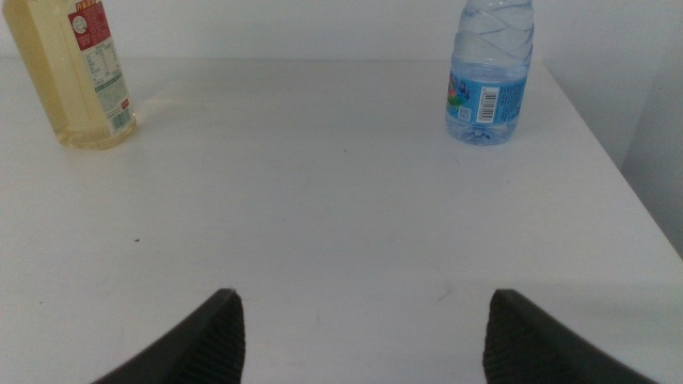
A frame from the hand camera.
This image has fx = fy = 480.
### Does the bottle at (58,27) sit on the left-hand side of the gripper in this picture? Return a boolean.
true

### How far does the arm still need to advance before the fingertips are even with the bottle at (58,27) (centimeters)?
around 29.4 centimeters

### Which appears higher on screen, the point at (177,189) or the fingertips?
the point at (177,189)

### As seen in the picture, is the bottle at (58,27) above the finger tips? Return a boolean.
true

